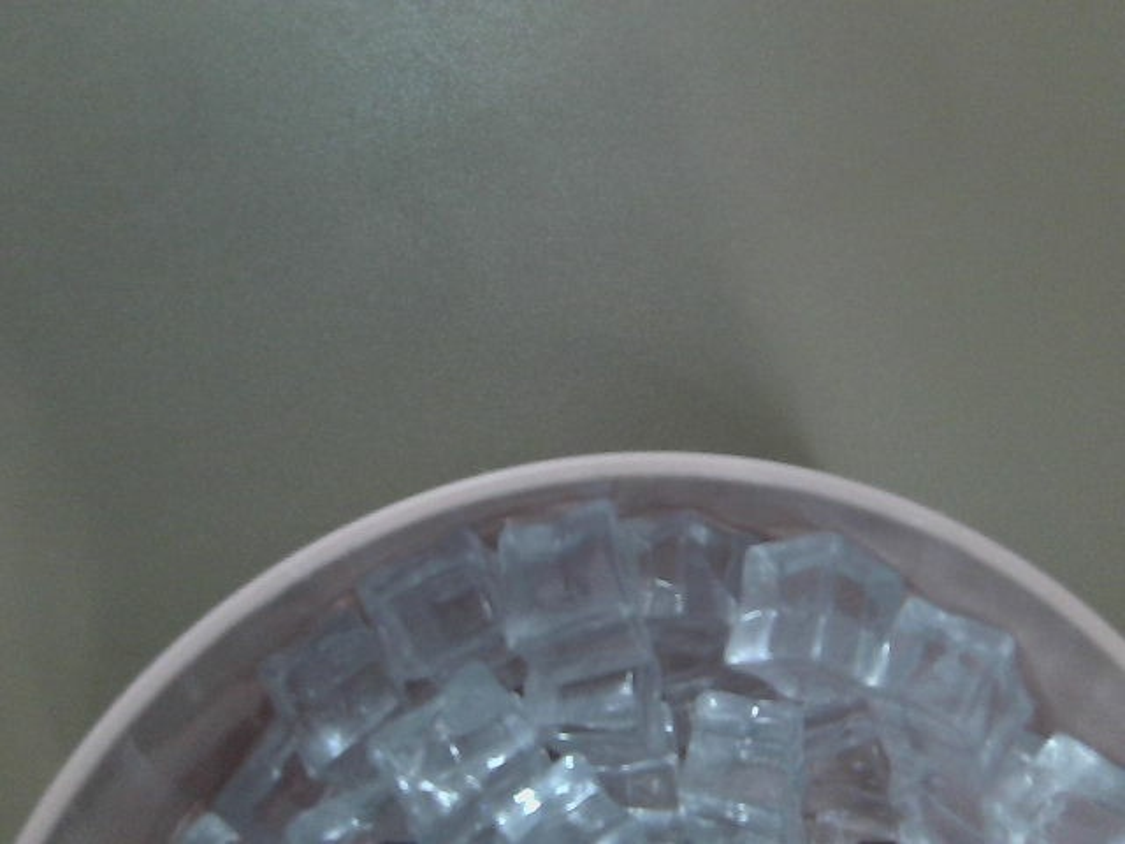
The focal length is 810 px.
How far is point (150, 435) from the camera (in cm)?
21.0
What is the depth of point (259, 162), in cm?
21.5
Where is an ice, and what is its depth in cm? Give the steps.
Location: (740, 778)
Opposite edges: (682, 767), (800, 767)
Span in the image = 800 − 682 = 118 px
True span ≈ 2.3 cm
Depth = focal length × true span / span in the image = 810 × 2.3 / 118 = 15.8 cm
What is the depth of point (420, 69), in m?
0.218
